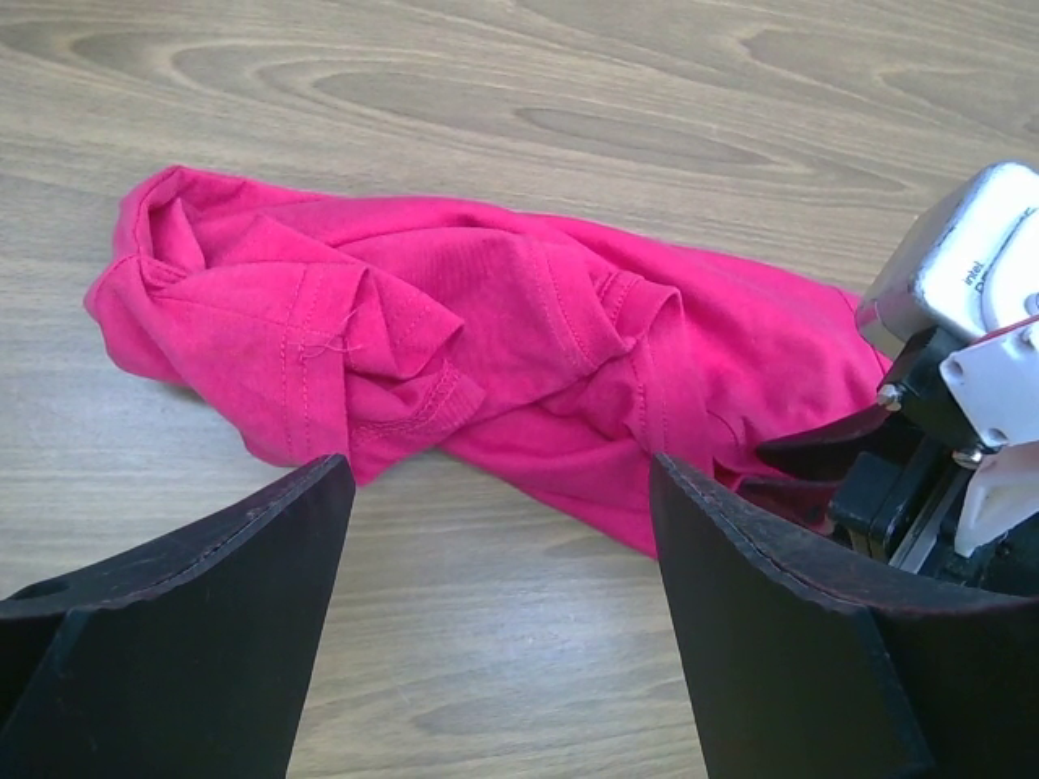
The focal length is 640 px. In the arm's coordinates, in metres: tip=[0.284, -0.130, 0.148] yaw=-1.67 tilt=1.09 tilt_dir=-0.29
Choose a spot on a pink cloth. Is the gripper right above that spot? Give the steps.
Pink cloth: at (554, 349)
Where the gripper would land: (408, 485)
Error right in the picture ~ 0.052 m
Error up in the picture ~ 0.053 m
Picture right, in the arm's axes = (cos(yaw), sin(yaw)) = (cos(-1.67), sin(-1.67)) = (-0.099, -0.995)
Picture up, in the arm's axes = (-sin(yaw), cos(yaw)) = (0.995, -0.099)
Move = error right * picture right + error up * picture up = 0.052 * (-0.099, -0.995) + 0.053 * (0.995, -0.099) = (0.048, -0.057) m
Goal = tip + move = (0.284, -0.130) + (0.048, -0.057) = (0.332, -0.187) m
Length of the move = sqrt(0.048**2 + (-0.057)**2) = 0.075 m
Lined up (within 0.02 m)? 0.075 >= 0.02, so no
